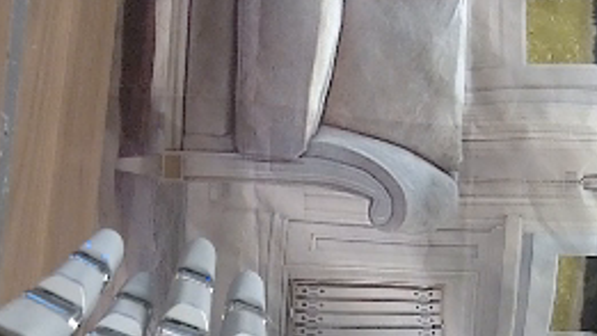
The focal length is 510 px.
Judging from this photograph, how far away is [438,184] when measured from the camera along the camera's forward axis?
0.590 metres

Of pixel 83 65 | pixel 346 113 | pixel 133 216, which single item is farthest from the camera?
pixel 346 113

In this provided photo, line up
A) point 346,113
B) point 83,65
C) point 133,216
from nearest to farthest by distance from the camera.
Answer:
point 83,65, point 133,216, point 346,113

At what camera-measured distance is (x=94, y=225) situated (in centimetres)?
46.5

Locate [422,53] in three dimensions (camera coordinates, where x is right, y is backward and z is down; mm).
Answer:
(130, -609, -109)

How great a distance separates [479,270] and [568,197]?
116mm

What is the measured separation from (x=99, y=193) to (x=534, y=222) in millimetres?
458

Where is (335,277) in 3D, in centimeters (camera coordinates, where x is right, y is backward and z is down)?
(3.6, -52.6, 10.7)

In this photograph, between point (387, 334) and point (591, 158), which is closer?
point (387, 334)

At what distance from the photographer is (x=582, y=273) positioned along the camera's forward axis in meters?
0.583

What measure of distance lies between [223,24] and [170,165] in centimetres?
14.1

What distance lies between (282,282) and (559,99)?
0.351 meters

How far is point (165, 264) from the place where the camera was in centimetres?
49.5

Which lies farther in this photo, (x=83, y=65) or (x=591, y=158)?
(x=591, y=158)

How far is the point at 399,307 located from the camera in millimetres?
548

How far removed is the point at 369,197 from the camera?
1.856 ft

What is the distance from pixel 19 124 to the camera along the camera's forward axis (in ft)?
0.828

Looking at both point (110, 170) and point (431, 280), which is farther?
point (431, 280)

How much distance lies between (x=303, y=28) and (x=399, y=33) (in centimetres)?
11.3

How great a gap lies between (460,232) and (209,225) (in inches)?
10.92

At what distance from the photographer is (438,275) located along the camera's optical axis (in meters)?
0.575

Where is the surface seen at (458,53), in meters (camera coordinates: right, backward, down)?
(0.171, -0.618, -0.109)

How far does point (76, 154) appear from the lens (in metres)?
0.384
